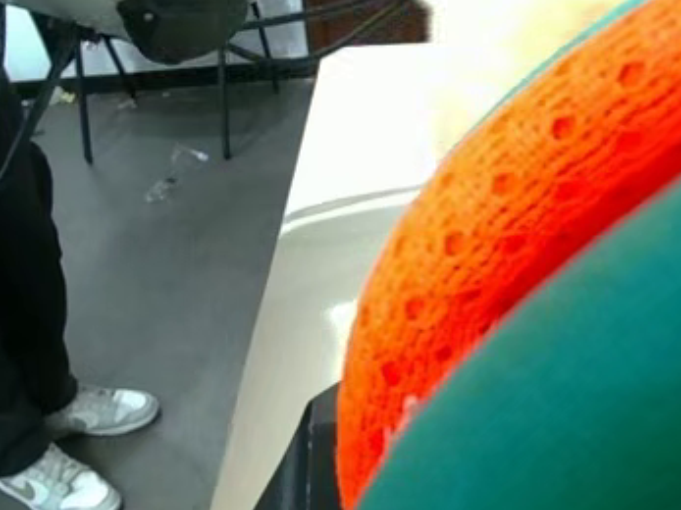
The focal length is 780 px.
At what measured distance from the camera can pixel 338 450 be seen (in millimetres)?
73

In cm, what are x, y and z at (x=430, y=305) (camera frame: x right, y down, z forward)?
(0.8, 0.5, 6.9)

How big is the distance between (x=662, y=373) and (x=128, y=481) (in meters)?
1.12

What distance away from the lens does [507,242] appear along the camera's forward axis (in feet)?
0.22

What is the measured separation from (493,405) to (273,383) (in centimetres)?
33.1

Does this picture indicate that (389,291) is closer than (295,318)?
Yes

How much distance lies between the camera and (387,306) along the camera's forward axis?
70 mm

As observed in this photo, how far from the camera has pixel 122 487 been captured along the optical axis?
107.4 centimetres

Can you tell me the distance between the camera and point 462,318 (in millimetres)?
69

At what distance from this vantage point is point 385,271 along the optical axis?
2.72 inches

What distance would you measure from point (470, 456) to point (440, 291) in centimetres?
1.5

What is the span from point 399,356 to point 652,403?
0.075ft

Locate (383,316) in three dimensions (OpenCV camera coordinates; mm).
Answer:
(4, 6, 70)

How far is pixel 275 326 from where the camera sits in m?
0.42

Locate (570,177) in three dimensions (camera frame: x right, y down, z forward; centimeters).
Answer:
(1.9, -0.6, 6.6)

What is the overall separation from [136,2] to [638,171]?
31.3 cm

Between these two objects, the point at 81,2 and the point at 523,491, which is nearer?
the point at 523,491

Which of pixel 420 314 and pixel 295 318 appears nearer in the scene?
pixel 420 314

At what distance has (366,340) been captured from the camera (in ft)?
0.23

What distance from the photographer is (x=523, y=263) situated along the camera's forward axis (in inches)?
2.65

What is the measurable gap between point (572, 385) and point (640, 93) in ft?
0.08
